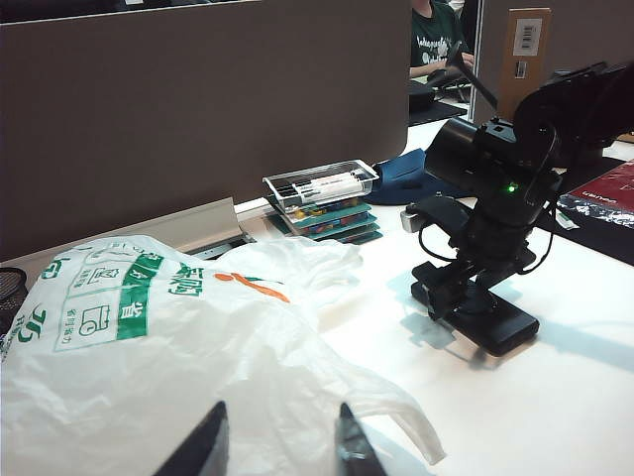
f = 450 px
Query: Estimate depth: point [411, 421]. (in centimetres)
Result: I'd say 32.4 cm.
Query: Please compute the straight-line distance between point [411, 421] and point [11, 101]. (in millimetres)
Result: I'd say 616 mm.
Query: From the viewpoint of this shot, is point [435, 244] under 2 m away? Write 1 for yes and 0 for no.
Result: 1
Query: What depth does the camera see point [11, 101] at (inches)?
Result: 22.9 in from the camera.
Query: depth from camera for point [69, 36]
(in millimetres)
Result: Point [69, 36] sits about 587 mm away.
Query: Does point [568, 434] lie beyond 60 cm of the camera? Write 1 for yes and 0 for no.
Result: 0
